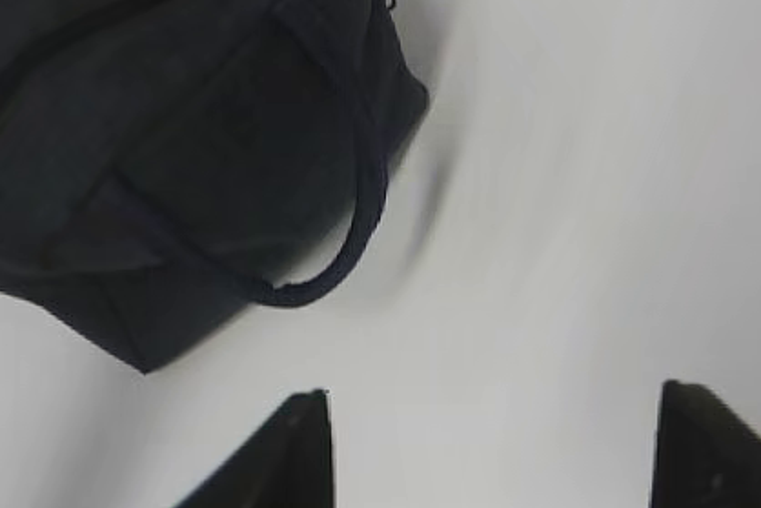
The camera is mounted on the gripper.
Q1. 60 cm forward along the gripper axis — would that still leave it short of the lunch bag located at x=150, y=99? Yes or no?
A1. No

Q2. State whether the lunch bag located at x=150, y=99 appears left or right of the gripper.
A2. For the lunch bag located at x=150, y=99, it's left.

